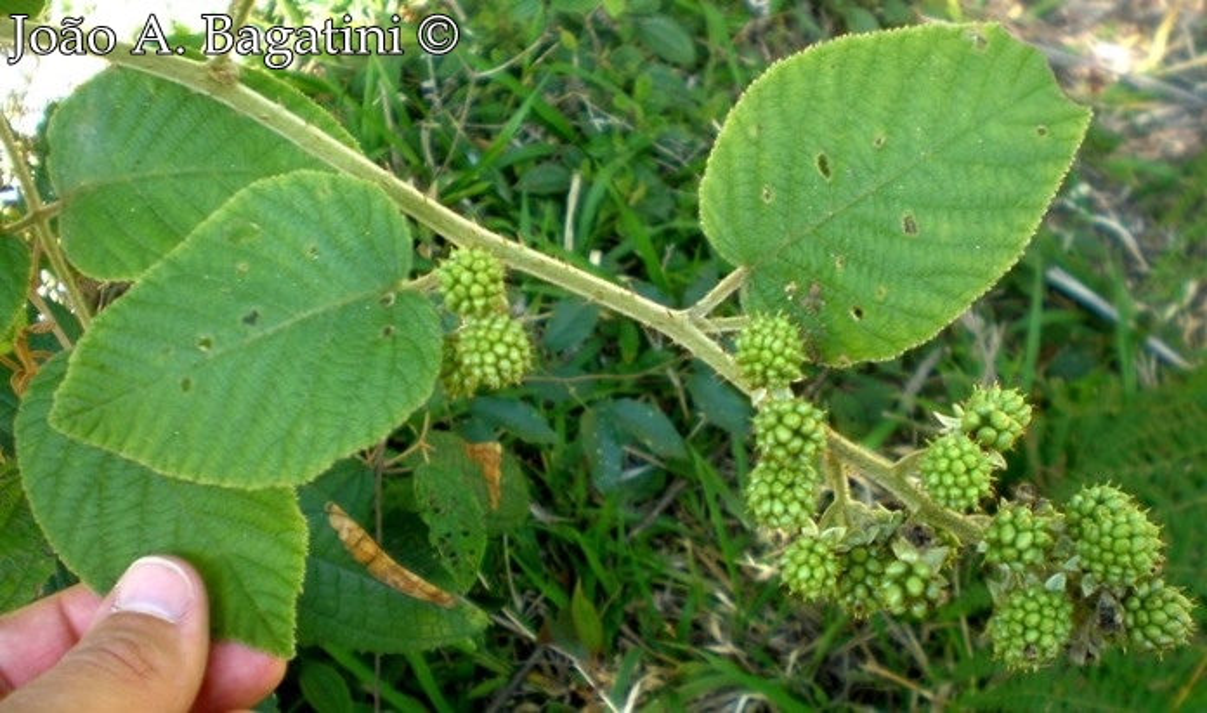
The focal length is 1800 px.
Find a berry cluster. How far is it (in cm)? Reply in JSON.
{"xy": [913, 556], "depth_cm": 32.1}
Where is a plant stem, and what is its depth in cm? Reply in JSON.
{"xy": [524, 261], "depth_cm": 33.2}
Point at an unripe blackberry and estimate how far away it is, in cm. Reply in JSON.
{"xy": [1112, 536], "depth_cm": 31.8}
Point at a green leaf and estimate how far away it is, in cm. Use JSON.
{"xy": [888, 181], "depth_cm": 33.9}
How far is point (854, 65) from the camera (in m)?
0.337
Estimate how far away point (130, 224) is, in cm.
34.6
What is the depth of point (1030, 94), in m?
0.332
